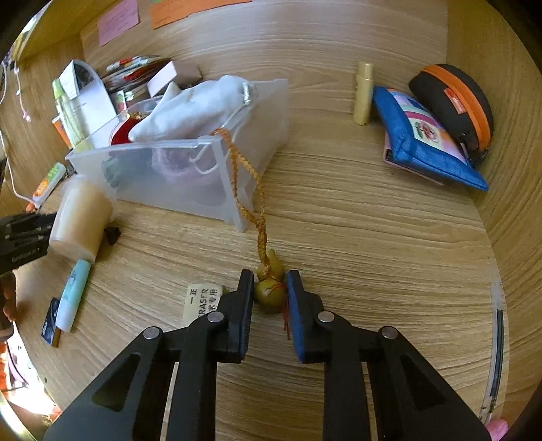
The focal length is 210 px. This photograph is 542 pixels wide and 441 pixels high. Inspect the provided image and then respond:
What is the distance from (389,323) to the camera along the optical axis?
0.105 m

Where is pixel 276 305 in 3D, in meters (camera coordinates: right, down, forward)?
(0.005, 0.042, 0.104)

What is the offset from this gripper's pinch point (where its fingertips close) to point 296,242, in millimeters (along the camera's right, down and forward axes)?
(20, -24, 22)

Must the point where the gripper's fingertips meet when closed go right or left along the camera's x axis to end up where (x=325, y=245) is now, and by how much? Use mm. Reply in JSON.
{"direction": "right", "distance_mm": 41}

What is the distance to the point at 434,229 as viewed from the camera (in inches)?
5.71

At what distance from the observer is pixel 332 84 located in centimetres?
27.5

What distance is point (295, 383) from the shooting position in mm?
90

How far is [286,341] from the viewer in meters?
0.107

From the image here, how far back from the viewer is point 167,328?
4.49 inches

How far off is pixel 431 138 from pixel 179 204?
0.799ft

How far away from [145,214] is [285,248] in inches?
5.61

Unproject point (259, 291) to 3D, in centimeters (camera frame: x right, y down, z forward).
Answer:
(-0.4, 3.3, 10.4)

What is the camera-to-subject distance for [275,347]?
10.5 cm

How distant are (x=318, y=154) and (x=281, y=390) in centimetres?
22.3

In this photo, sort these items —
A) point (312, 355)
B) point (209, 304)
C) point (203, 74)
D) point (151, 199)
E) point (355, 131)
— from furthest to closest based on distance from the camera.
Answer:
point (203, 74), point (355, 131), point (151, 199), point (209, 304), point (312, 355)

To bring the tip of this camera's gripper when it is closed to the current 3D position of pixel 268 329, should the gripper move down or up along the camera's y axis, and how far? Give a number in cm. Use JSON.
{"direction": "down", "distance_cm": 2.4}

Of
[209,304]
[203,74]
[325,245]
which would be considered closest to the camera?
[209,304]

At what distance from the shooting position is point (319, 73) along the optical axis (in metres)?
0.266

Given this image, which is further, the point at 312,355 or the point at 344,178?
the point at 344,178

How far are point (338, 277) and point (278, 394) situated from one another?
0.270ft

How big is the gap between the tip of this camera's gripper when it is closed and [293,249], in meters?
0.032

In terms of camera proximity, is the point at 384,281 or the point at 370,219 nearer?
the point at 384,281

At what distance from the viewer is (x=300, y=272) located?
13.5cm

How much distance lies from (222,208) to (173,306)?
0.079m

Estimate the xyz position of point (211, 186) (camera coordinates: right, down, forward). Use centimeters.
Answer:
(-3.8, -2.6, 13.5)

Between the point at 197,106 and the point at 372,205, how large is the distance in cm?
16.2
